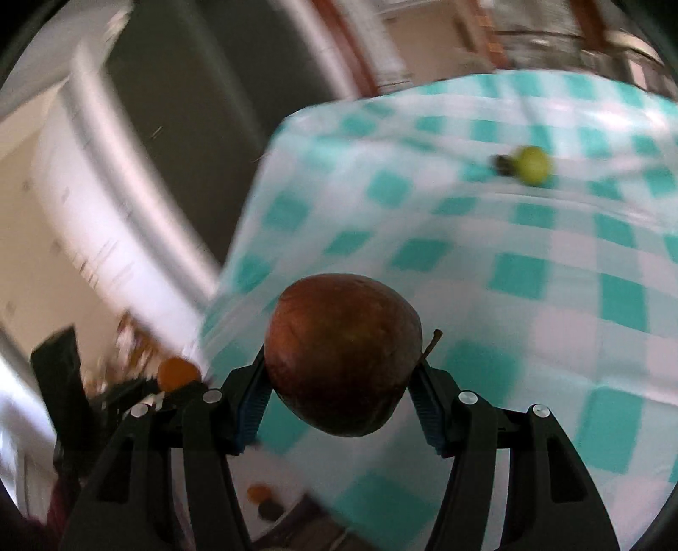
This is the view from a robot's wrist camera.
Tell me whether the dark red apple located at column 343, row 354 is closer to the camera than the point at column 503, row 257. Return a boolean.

true

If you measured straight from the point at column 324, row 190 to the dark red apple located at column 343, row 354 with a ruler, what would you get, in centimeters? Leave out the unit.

33.1

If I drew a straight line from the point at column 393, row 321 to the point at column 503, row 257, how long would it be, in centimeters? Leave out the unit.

19.0

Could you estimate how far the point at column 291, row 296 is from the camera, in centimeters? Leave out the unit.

9.9

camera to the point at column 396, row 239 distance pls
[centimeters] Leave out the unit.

31.4

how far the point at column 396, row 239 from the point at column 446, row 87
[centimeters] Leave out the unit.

36.9

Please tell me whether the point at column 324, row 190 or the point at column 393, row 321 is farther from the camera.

point at column 324, row 190

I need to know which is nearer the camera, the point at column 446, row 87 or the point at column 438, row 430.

point at column 438, row 430

